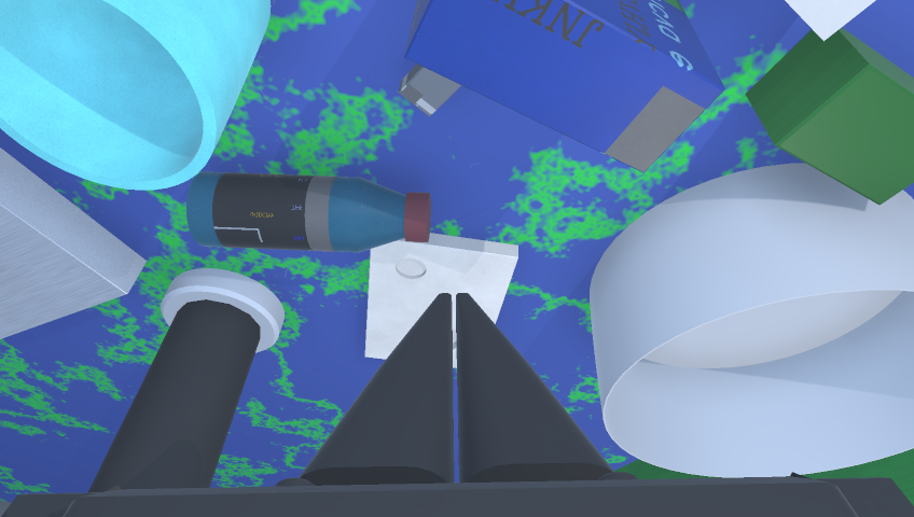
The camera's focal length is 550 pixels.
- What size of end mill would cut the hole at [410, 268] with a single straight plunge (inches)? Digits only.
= 0.9
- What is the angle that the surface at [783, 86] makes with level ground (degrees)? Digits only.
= 90
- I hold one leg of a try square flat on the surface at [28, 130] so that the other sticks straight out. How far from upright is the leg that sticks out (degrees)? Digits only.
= 87
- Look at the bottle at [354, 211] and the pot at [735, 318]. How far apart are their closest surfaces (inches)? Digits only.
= 4.7
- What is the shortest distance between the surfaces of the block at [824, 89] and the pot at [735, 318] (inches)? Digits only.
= 0.3
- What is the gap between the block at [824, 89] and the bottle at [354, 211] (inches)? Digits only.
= 6.9
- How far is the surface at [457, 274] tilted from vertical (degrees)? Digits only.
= 90
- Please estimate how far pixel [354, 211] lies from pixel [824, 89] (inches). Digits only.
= 9.2
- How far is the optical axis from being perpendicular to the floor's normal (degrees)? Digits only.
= 43
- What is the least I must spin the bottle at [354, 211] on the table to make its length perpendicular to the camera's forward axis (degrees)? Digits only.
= 0
